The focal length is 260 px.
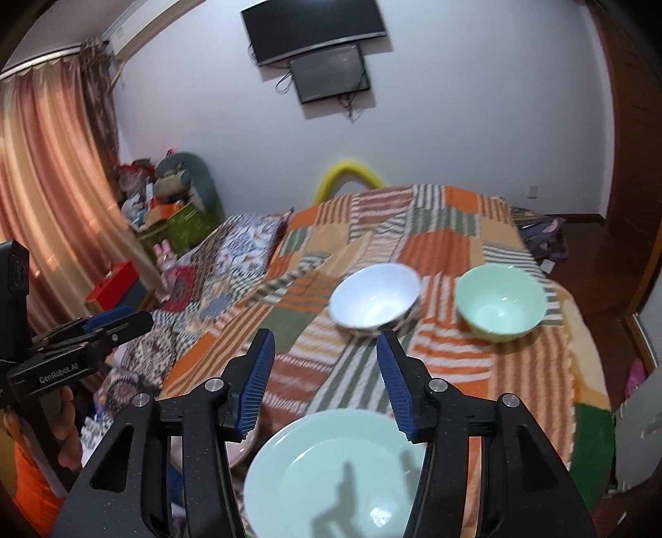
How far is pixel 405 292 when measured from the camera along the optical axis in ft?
1.29

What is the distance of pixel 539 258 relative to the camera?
3.580 feet

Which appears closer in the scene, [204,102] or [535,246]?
[535,246]

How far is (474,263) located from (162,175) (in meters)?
1.91

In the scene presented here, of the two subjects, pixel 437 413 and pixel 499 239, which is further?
pixel 499 239

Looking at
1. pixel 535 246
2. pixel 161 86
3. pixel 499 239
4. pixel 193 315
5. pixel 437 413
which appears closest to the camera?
pixel 437 413

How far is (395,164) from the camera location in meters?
1.37

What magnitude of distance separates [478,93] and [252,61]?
1315 mm

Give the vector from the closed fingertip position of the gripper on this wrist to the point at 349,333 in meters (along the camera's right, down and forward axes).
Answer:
(0.040, 0.058, 0.273)

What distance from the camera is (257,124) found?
1328 mm

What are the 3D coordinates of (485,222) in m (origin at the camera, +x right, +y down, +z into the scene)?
(0.425, -0.138, 0.571)

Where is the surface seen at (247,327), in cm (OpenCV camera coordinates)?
(-15.4, 10.6, 49.0)

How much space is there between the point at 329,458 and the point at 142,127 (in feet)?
7.43

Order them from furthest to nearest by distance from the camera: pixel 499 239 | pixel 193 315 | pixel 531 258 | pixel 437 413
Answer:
1. pixel 193 315
2. pixel 499 239
3. pixel 531 258
4. pixel 437 413

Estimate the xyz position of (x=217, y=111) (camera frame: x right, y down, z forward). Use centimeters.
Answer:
(-67.9, -104.3, 128.7)

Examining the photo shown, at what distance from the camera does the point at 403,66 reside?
3.238 feet

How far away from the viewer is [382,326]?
32.8 centimetres

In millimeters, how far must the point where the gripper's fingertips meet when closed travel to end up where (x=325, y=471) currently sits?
196

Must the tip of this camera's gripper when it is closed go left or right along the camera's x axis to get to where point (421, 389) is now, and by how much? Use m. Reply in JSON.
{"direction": "right", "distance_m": 0.033}

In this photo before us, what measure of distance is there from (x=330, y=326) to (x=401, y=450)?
24.7cm

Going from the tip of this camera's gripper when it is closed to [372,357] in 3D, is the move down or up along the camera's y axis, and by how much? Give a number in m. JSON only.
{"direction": "down", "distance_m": 0.074}

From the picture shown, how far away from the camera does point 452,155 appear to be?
125.4 cm

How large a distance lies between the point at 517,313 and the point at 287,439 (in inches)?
14.12

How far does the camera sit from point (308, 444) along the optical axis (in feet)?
0.81

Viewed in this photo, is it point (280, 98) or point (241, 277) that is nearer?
point (241, 277)

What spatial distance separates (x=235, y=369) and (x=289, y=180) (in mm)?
1594

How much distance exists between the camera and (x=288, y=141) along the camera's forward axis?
138.0cm
